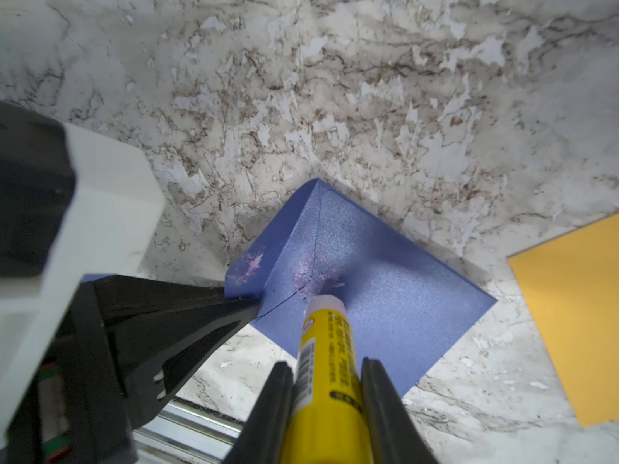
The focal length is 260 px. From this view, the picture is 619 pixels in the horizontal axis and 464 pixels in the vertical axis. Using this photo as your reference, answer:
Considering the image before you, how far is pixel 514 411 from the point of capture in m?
0.15

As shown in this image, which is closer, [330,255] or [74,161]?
[74,161]

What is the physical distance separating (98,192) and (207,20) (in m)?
0.12

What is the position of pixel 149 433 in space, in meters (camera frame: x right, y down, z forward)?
(-0.148, 0.175, 0.250)

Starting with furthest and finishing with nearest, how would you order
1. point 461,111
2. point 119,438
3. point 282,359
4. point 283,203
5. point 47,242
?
point 282,359, point 283,203, point 461,111, point 119,438, point 47,242

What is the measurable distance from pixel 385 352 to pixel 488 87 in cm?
14.2

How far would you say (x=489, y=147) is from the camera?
12.3cm

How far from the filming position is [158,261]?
0.636 ft

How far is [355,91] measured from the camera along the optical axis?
13.2 centimetres

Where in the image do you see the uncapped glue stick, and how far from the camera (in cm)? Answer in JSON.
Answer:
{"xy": [322, 333], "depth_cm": 9.3}

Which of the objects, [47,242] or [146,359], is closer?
[47,242]

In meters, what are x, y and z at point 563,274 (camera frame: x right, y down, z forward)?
(0.132, 0.020, 0.129)

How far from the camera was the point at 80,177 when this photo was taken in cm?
6.2

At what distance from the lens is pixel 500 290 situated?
139mm

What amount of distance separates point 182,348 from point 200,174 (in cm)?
9.5

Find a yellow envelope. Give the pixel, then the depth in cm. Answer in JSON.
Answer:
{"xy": [610, 314], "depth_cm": 12.8}

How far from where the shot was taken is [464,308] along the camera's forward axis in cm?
13.8

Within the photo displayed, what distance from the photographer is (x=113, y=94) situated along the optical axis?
0.17m

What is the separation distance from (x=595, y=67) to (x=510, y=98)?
0.106 feet
